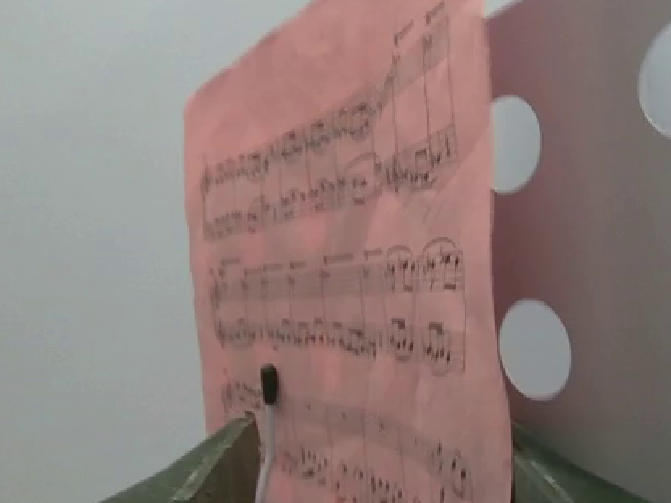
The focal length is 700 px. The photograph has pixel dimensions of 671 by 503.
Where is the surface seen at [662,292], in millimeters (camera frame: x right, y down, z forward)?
(54, 7, 112)

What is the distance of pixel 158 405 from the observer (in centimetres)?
56.7

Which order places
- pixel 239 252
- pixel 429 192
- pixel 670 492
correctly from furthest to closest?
pixel 239 252, pixel 429 192, pixel 670 492

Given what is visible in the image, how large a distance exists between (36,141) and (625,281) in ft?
1.722

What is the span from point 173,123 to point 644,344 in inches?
20.46

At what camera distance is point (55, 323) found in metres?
0.548

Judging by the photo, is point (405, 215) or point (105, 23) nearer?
point (405, 215)

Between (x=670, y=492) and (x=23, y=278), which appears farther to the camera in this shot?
(x=23, y=278)

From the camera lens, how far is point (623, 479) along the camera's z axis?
122 mm

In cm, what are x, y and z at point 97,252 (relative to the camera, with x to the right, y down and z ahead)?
(-18.6, 0.1, 56.1)

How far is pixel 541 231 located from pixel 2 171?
0.507 meters

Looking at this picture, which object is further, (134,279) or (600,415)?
(134,279)

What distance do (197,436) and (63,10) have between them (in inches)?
14.00

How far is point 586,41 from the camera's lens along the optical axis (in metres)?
0.122

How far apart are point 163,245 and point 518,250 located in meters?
0.471

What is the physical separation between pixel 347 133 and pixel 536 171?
0.049 metres

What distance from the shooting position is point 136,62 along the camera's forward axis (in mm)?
579

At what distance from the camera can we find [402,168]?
14.4 centimetres

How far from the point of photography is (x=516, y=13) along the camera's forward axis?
0.136 meters

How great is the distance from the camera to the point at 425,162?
136mm

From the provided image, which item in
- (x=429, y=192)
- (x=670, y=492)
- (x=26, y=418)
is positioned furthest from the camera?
(x=26, y=418)

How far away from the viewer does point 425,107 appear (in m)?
0.134

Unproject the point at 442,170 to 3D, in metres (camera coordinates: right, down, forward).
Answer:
(0.020, -0.015, 0.131)
